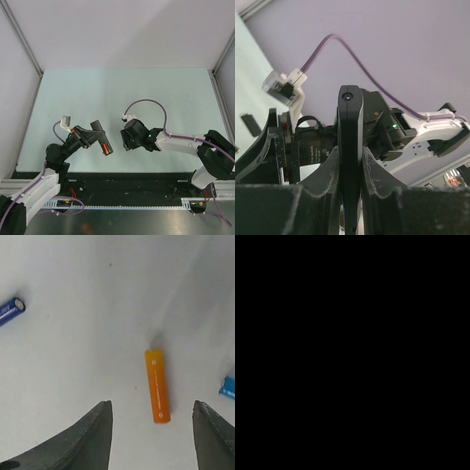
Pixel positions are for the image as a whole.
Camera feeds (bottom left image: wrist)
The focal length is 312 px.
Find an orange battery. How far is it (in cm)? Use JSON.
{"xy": [156, 385], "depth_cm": 17.5}
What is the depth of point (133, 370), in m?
0.184
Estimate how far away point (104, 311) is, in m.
0.179
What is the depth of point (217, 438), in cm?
9.7
